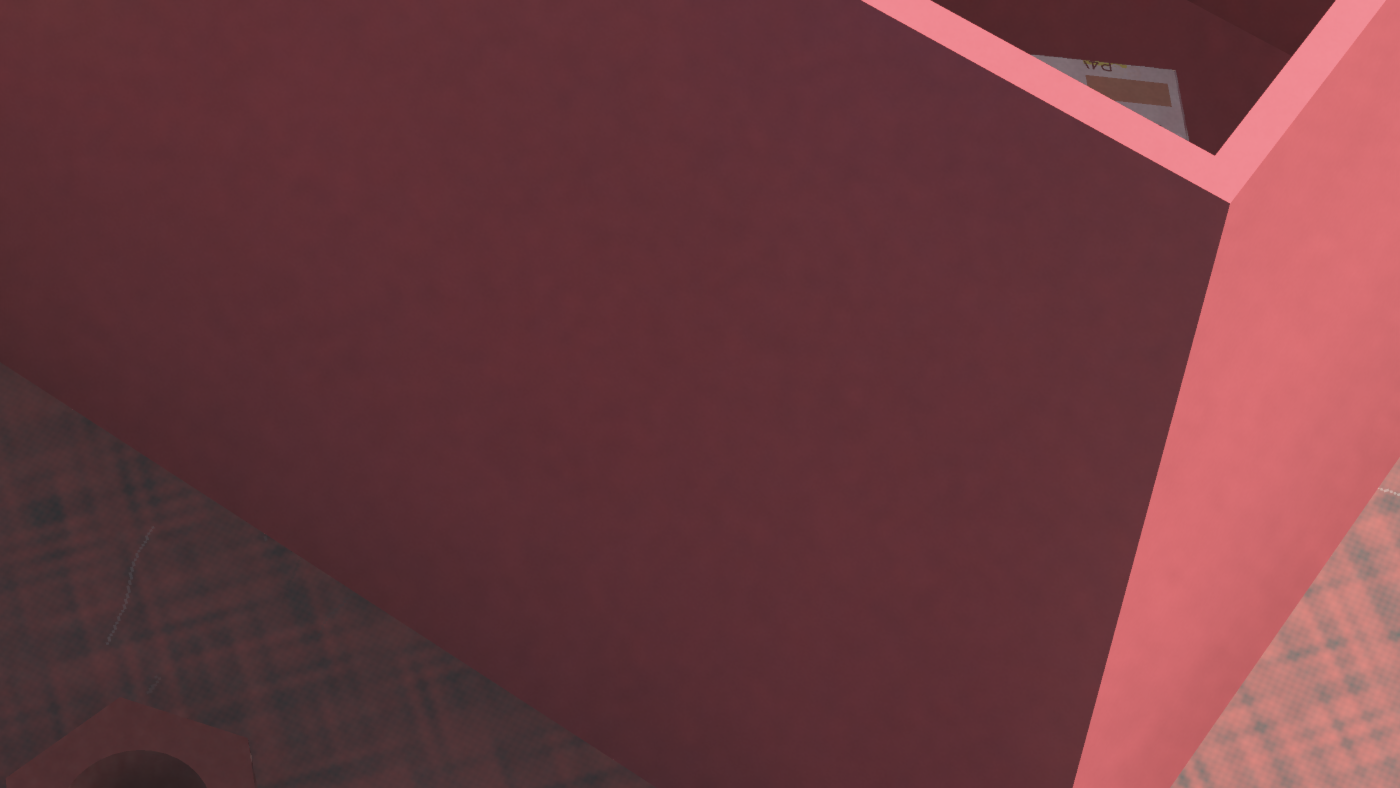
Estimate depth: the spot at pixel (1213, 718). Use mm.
555
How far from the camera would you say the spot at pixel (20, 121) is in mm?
514
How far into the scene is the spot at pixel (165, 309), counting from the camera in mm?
532
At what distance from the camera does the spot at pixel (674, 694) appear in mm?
520
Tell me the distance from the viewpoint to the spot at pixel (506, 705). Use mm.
559
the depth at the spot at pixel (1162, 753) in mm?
523
